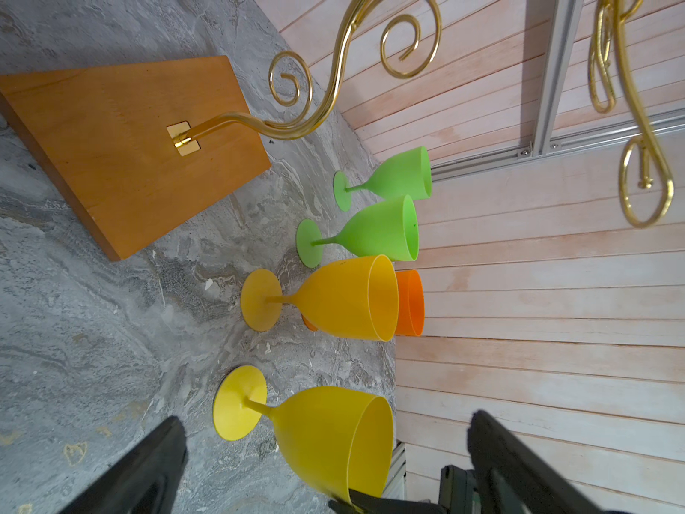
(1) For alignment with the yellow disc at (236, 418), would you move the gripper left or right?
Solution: The yellow disc at (236, 418) lies to the gripper's left.
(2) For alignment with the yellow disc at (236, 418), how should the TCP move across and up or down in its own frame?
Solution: The sideways and vertical offset from the gripper's axis to the yellow disc at (236, 418) is 9.9 cm left and 19.6 cm down.
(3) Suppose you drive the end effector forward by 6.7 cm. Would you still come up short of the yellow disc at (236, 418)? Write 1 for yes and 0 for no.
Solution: 1
